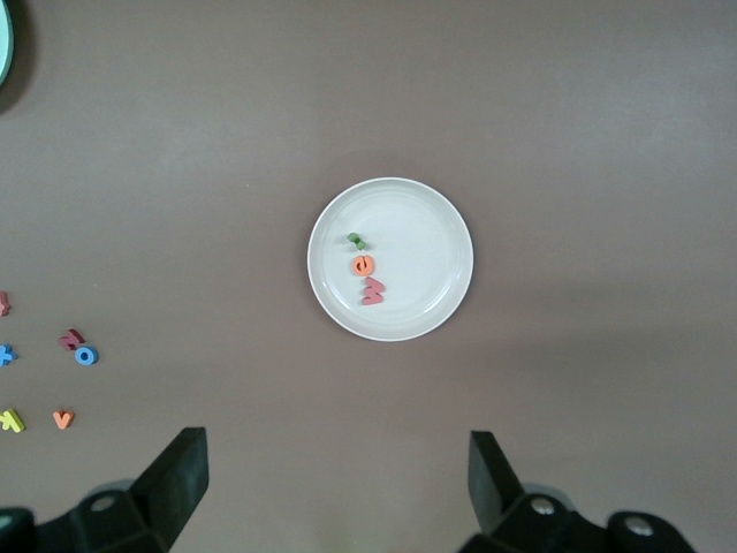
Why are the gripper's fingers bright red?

They aren't red; the gripper's fingers are black.

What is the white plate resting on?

The white plate is resting on a plain grey-brown surface.

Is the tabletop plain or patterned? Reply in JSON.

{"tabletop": "plain"}

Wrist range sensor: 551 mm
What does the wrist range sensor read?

551 mm

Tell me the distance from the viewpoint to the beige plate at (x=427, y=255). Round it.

about 22 inches

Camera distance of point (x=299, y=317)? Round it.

about 23 inches

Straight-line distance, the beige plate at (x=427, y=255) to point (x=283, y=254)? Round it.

about 7 inches

